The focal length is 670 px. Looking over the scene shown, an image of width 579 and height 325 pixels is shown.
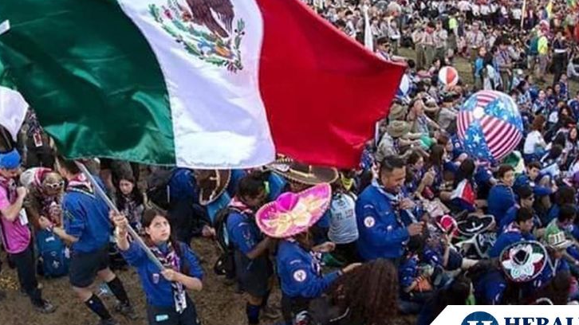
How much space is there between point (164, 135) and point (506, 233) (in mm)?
3474

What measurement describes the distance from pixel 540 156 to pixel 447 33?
12.3m

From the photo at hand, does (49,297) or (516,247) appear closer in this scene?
(516,247)

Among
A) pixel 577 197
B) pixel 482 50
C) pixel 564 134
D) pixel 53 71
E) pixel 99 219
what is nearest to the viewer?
pixel 53 71

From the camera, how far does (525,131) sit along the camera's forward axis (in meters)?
11.4

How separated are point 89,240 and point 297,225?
6.17 ft

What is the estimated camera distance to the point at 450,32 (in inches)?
865

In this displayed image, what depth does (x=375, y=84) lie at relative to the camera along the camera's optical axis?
13.9 feet

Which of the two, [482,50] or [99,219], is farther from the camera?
[482,50]

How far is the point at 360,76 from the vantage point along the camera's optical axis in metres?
4.21

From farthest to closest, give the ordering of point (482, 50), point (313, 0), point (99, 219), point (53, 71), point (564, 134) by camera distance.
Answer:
point (313, 0) > point (482, 50) > point (564, 134) > point (99, 219) > point (53, 71)

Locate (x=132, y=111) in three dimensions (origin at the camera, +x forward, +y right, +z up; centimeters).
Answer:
(394, -92, 30)

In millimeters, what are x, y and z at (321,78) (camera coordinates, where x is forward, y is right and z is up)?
(4169, 200, 520)

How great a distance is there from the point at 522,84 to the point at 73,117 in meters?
13.5

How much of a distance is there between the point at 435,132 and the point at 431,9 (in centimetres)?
1694

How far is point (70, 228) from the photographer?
5.41 meters

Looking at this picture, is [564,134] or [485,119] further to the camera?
[564,134]

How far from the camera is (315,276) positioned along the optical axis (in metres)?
4.72

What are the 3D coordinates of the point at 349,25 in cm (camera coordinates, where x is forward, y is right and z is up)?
(1836, 164, 374)

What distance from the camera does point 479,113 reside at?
6.89 m

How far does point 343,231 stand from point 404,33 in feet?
56.1

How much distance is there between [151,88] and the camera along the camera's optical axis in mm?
3941

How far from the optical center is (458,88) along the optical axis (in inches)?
550
